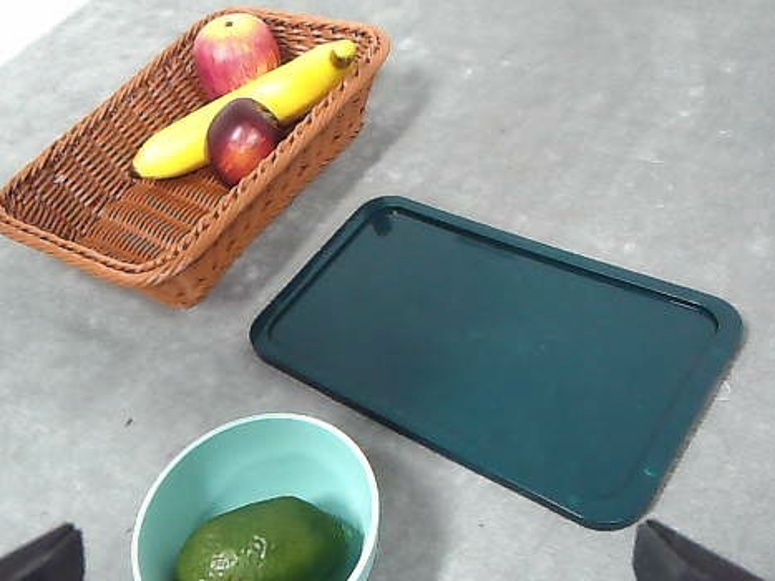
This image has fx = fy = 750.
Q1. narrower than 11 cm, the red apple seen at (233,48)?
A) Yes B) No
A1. A

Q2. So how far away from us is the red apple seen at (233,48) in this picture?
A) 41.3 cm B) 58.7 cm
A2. B

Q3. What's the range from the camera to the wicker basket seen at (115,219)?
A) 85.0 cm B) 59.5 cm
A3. B

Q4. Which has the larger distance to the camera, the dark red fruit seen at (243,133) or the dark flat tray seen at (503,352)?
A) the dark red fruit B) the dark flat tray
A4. A

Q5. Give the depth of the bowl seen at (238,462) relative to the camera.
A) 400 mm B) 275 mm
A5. A

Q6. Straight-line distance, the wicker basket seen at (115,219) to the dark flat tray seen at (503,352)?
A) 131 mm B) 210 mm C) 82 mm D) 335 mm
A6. D

